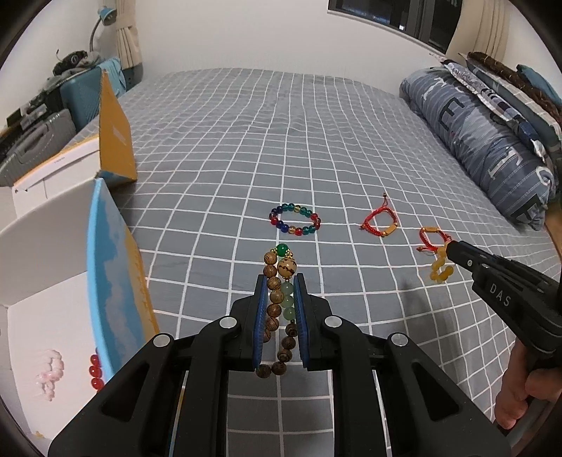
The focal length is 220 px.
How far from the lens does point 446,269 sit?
0.162 meters

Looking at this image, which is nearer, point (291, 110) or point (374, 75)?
point (291, 110)

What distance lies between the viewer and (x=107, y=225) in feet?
0.451

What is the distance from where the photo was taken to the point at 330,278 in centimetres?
23.7

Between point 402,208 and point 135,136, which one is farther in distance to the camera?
point 135,136

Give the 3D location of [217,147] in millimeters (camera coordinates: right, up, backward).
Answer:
(-132, 178, -426)

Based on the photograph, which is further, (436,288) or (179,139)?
(179,139)

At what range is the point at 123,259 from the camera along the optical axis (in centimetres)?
15.8

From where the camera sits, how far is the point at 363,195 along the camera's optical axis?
358mm

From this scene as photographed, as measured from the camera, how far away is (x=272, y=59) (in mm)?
803

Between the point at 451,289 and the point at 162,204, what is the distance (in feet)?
1.479

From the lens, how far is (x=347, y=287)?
231 mm

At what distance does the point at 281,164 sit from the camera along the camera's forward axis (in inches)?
15.61

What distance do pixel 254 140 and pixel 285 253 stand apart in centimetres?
40.4

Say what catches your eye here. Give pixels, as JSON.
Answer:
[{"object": "folded blue quilt", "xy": [492, 141]}, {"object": "white box", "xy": [53, 316]}, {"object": "brown wooden bead bracelet", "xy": [275, 295]}, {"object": "red bead bracelet", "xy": [95, 371]}, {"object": "multicoloured bead bracelet", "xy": [295, 223]}, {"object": "pink bracelet", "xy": [51, 373]}]

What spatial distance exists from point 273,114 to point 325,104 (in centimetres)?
24.9

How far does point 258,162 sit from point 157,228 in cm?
22.1

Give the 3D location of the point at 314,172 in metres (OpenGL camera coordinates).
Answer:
(0.065, 0.108, -0.390)
